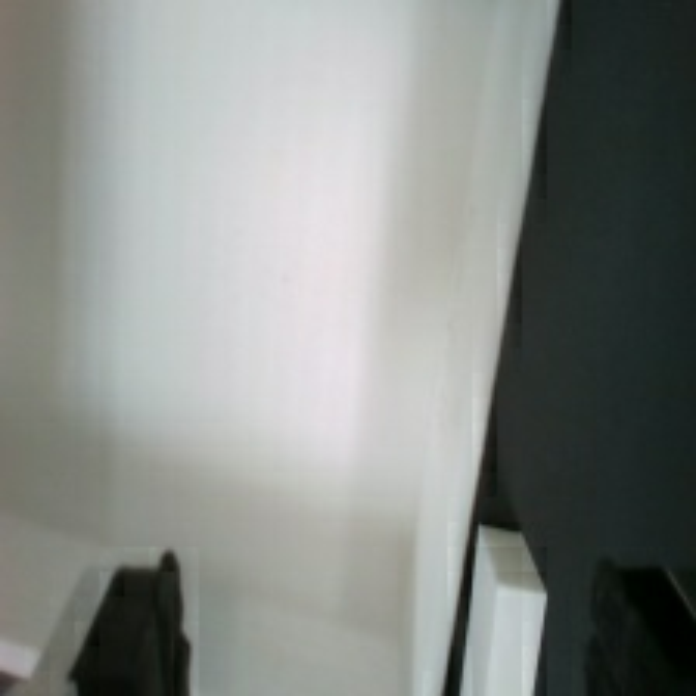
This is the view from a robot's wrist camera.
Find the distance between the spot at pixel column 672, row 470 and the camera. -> around 227mm
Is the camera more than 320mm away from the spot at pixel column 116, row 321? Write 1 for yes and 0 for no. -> 0
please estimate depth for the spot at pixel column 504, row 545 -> around 220mm
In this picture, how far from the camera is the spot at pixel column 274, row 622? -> around 236mm
